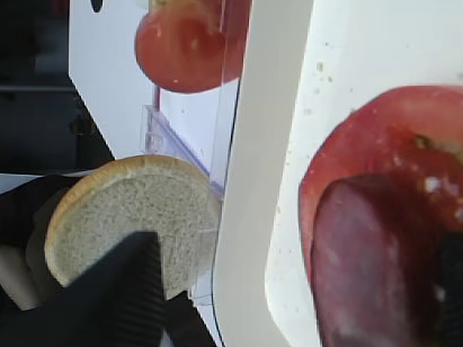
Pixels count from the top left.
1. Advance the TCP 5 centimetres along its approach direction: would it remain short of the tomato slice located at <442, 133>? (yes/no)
No
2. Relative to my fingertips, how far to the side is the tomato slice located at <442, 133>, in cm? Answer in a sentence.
The horizontal offset in the image from the tool tip to the tomato slice located at <442, 133> is 3.5 centimetres right.
